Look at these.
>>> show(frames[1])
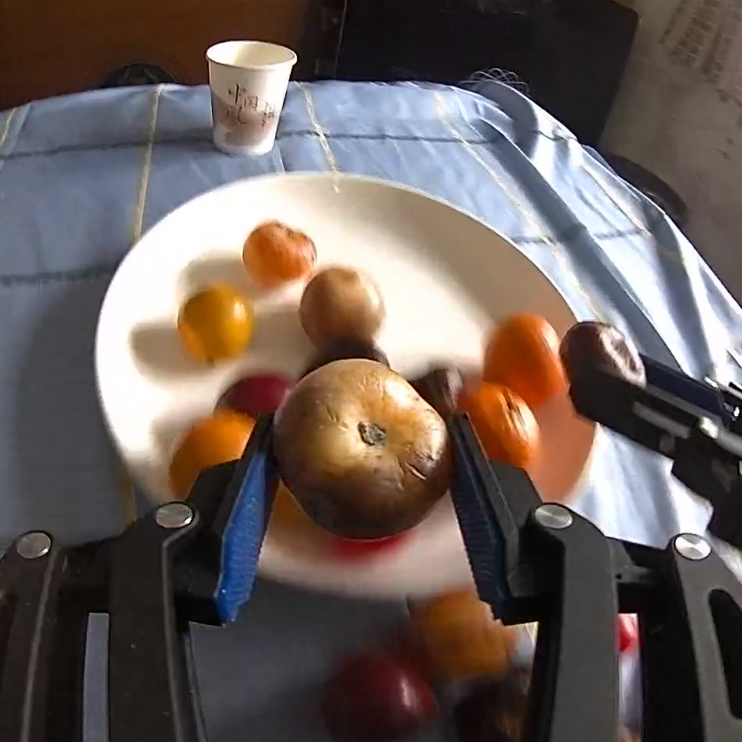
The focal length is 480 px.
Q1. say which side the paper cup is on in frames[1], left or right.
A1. left

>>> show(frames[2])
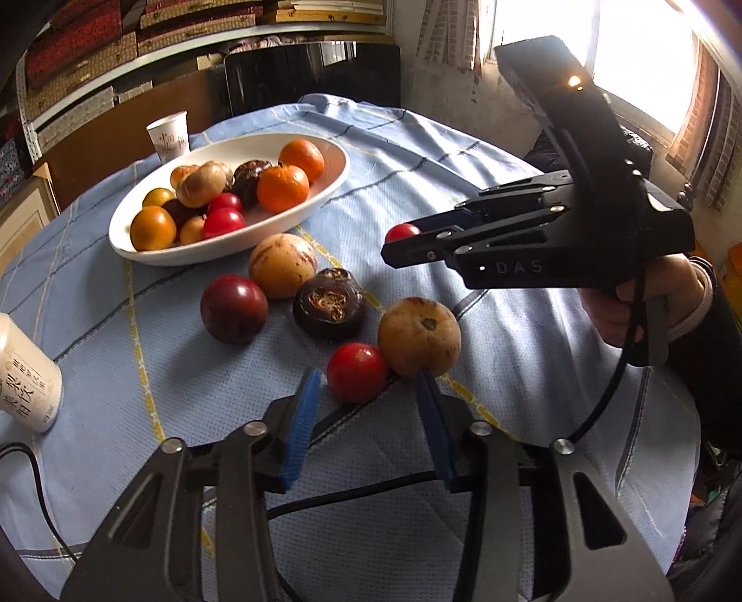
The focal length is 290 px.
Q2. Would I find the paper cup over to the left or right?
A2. left

